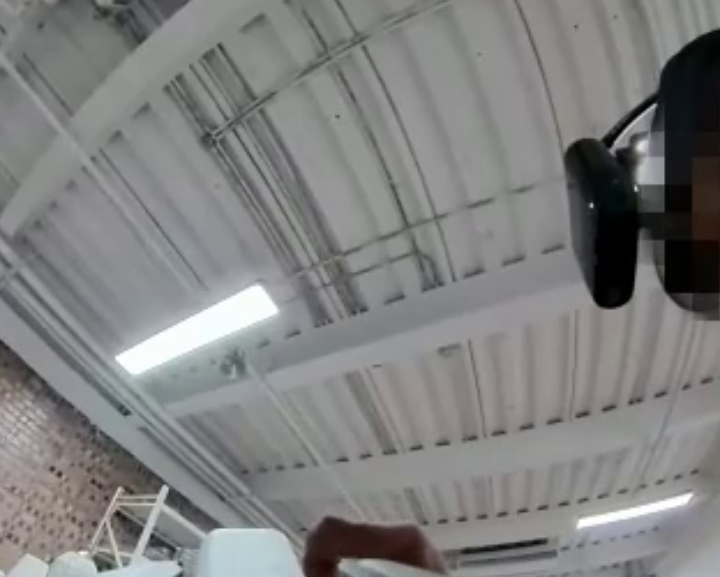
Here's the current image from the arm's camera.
<question>The spot at pixel x=497, y=206 vs the spot at pixel x=275, y=428: is the first one farther from the camera? (yes/no)</question>
<answer>no</answer>
<question>The spot at pixel x=31, y=287 vs the spot at pixel x=185, y=437: is the first one farther from the camera? (yes/no)</question>
<answer>no</answer>
<question>The spot at pixel x=501, y=135 vs the spot at pixel x=481, y=347: is the first one farther from the camera? (yes/no)</question>
<answer>no</answer>
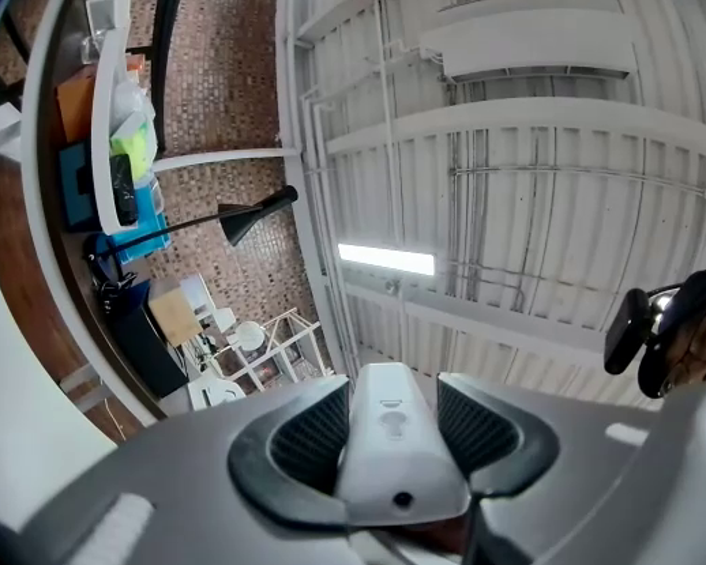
<question>The spot at pixel x=267, y=119 vs the spot at pixel x=226, y=123: is the first one farther from the camera? (yes/no)</question>
<answer>yes</answer>
<question>The spot at pixel x=209, y=211 vs the spot at pixel x=363, y=222: is the first one farther from the camera? (yes/no)</question>
<answer>no</answer>
<question>The spot at pixel x=515, y=323 vs the spot at pixel x=196, y=247: is the first one farther from the camera? (yes/no)</question>
<answer>no</answer>
